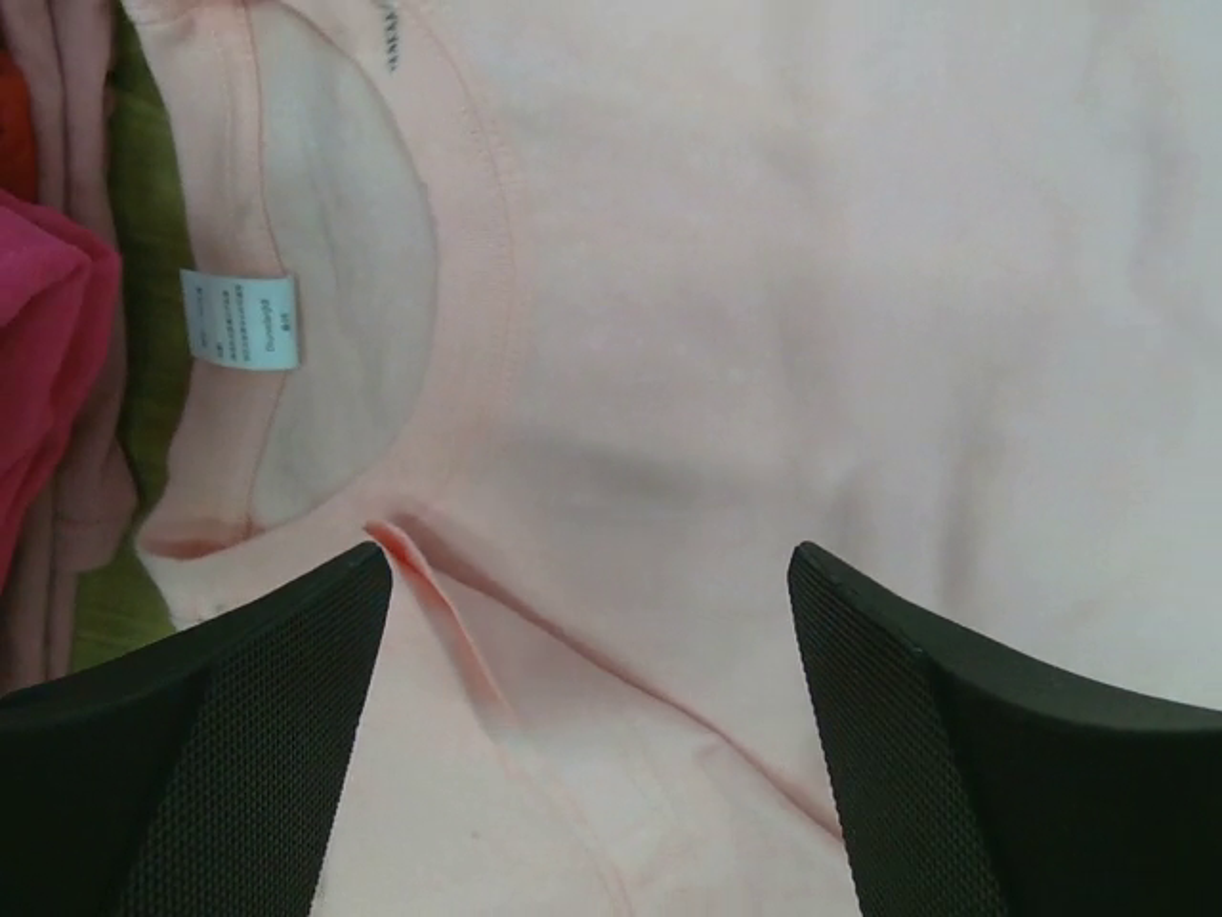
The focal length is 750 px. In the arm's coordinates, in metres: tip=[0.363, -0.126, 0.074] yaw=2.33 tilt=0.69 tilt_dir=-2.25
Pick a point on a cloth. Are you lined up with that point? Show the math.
Cloth: pixel (684, 287)
Spot straight below the gripper: (615, 494)
Gap right in the image ≈ 0.018 m
Gap up in the image ≈ 0.056 m
Image right, in the arm's axes = (cos(yaw), sin(yaw)) = (cos(2.33), sin(2.33)) = (-0.688, 0.725)
Image up, in the arm's axes = (-sin(yaw), cos(yaw)) = (-0.725, -0.688)
Move = gap right × image right + gap up × image up = 0.018 × (-0.688, 0.725) + 0.056 × (-0.725, -0.688) = (-0.053, -0.025) m
New position = tip + move = (0.363, -0.126) + (-0.053, -0.025) = (0.310, -0.151) m
Distance to move = √((-0.053)² + (-0.025)²) = 0.059 m
Lined up (within 0.02 m)? 0.059 ≥ 0.02, so no
